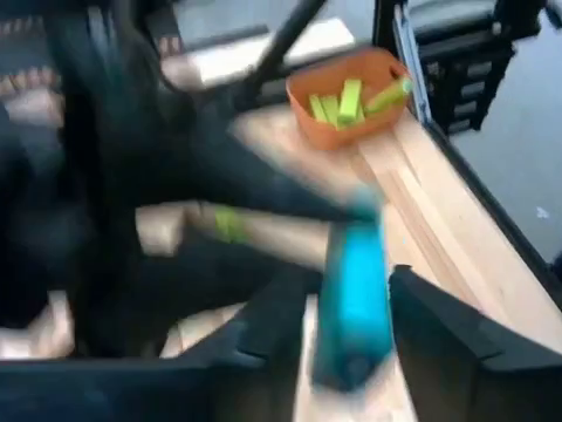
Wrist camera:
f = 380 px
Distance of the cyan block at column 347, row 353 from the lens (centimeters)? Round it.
I'd estimate 9 centimeters.
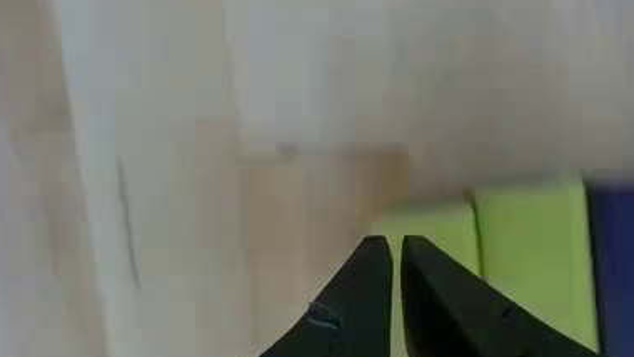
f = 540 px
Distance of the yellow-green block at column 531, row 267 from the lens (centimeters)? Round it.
I'd estimate 13 centimeters.
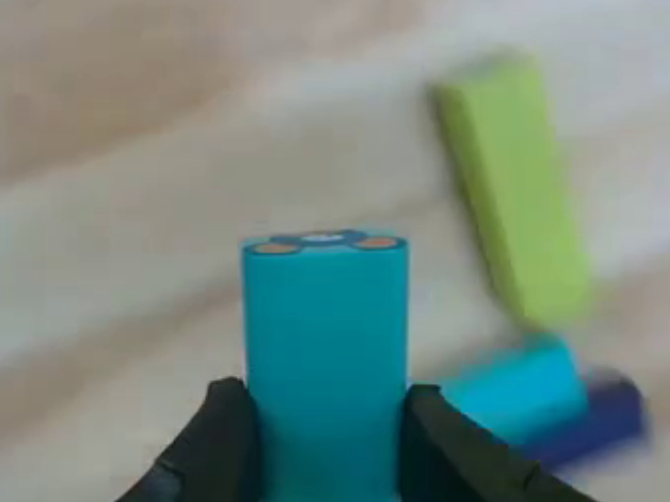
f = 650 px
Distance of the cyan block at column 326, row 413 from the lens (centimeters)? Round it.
I'd estimate 9 centimeters.
